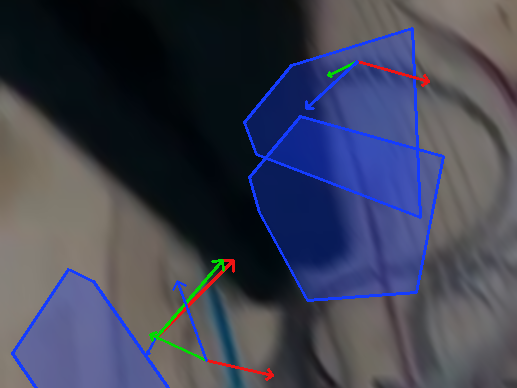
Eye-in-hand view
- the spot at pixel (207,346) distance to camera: 0.324m
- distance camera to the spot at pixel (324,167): 0.099m
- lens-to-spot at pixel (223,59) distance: 0.097m
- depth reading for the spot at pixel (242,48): 0.096m
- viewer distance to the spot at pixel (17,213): 0.419m
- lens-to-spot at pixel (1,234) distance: 0.418m
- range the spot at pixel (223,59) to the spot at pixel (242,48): 0.003m
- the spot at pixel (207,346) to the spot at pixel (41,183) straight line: 0.150m
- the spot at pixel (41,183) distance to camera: 0.421m
